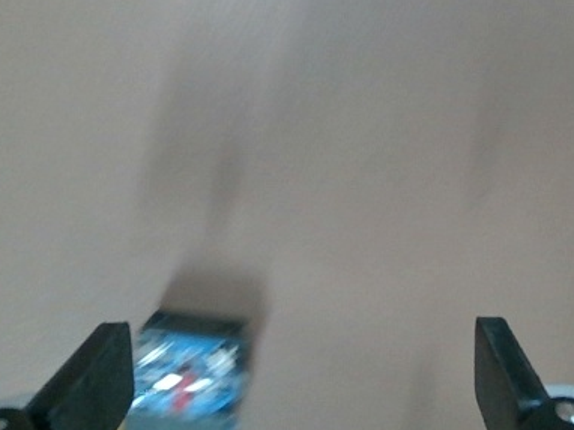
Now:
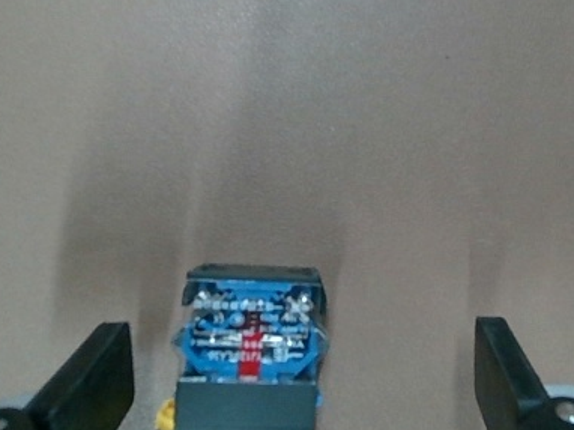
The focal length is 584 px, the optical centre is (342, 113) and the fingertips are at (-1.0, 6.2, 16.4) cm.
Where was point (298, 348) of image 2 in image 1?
[223, 388]
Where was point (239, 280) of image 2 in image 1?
[184, 333]
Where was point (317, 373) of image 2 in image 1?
[238, 409]
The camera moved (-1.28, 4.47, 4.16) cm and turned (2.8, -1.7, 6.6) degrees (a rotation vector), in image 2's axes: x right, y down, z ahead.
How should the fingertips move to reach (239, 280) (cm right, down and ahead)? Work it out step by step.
In image 1: (184, 333)
Lens distortion: small
Corrected for the turn = (184, 333) rotated by (-2.8, 1.7, -6.6) degrees = (228, 381)
Disparity in y = 381 − 280 = 101 px
Pixels from centre = 381 − 113 = 268 px
Depth = (focal length × move down − pixels from centre × move ahead) / disparity = (584 × 4.47 − 268 × 4.16) / 101 = (2610.48 − 1114.88) / 101 = 1495.6 / 101 = 14.8 cm
Right of the camera = (x − centre x) × depth / focal length = (239 − 342) × 14.8 / 584 = -2.6 cm
Down from the camera = (y − centre y) × depth / focal length = (280 − 113) × 14.8 / 584 = 4.2 cm
From the fingertips = (right, down, depth) − fingertips = (-2.6, 4.2, 14.8) − (-1.0, 6.2, 16.4) = (-1.6, -2.0, -1.6) cm
Would the fingertips close on that exact spot? no
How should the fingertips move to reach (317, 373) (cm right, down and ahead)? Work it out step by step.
In image 1: (238, 409)
Lens distortion: small
Corrected for the turn = (238, 409) rotated by (-2.8, 1.7, -6.6) degrees = (290, 454)
Disparity in y = 454 − 373 = 81 px
Pixels from centre = 454 − 113 = 341 px
Depth = (focal length × move down − pixels from centre × move ahead) / disparity = (584 × 4.47 − 341 × 4.16) / 81 = (2610.48 − 1418.56) / 81 = 1191.92 / 81 = 14.7 cm
Right of the camera = (x − centre x) × depth / focal length = (317 − 342) × 14.7 / 584 = -0.6 cm
Down from the camera = (y − centre y) × depth / focal length = (373 − 113) × 14.7 / 584 = 6.5 cm
From the fingertips = (right, down, depth) − fingertips = (-0.6, 6.5, 14.7) − (-1.0, 6.2, 16.4) = (0.4, 0.3, -1.7) cm
Would the fingertips close on that exact spot? yes
